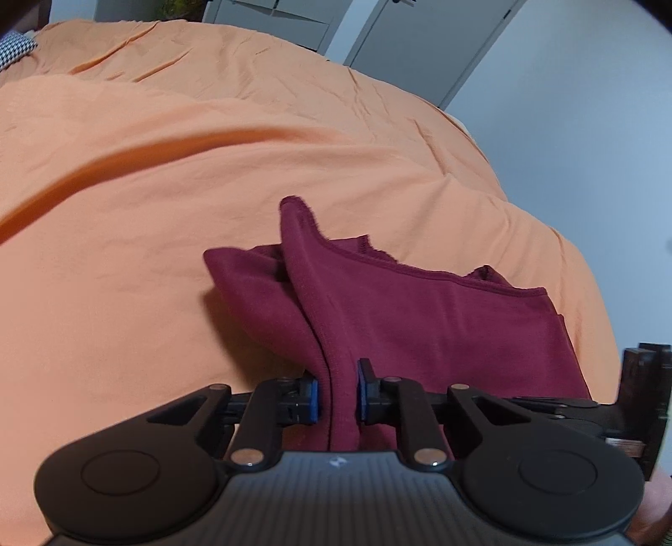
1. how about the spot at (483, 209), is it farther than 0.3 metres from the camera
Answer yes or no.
Yes.
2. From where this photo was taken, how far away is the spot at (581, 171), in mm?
Looking through the camera, the spot at (581, 171) is about 1331 millimetres away.
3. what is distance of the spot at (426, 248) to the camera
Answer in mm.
In camera coordinates, the spot at (426, 248) has a depth of 336 millimetres.
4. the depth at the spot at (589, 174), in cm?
In this image, the depth of the spot at (589, 174) is roughly 127.1 centimetres.
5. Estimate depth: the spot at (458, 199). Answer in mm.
The spot at (458, 199) has a depth from the camera of 403 millimetres.
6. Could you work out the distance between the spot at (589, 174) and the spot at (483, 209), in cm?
Between the spot at (589, 174) and the spot at (483, 209), the distance is 155.0 centimetres.
